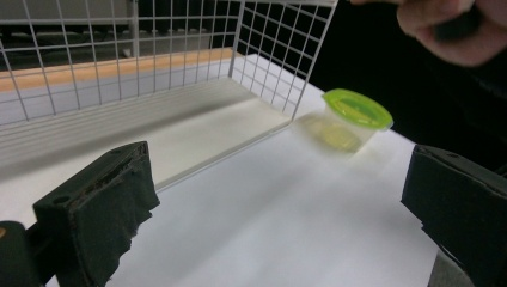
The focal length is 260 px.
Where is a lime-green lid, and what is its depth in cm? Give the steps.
Pixel: (353, 105)
Edges: (324, 94), (391, 123)
Size in pixels = √((391 - 324)² + (123 - 94)²) = 73 px
Actual size ≈ 10.7 cm
Distance = focal length · actual size / size in pixels = 260 · 10.7 / 73 = 38.1 cm
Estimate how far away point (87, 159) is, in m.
0.26
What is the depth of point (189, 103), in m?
0.39
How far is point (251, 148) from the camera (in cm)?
36.2
